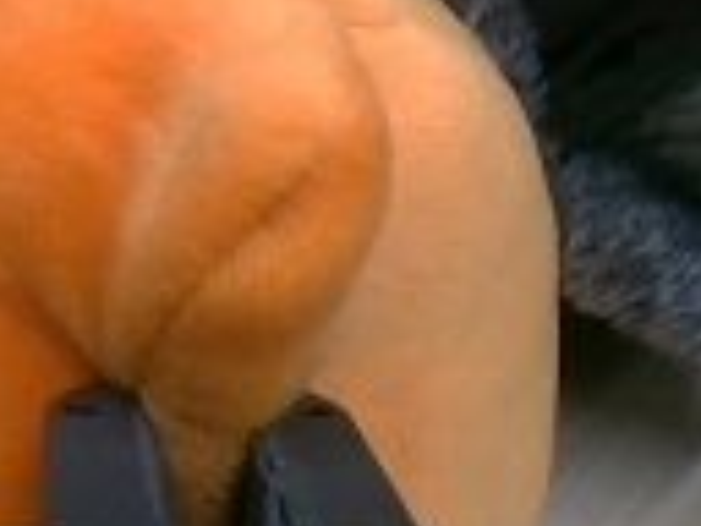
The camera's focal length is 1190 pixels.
depth at the surface at column 134, row 369: 9.6 cm
spatial distance the surface at column 298, row 178 to the surface at column 429, row 342: 2.6 cm
viewer distance to the surface at column 210, row 326: 9.3 cm
the surface at column 429, row 342 distance from lens: 11.1 cm
depth of the surface at column 298, row 178: 9.1 cm
the surface at column 106, row 46 z-depth: 9.3 cm
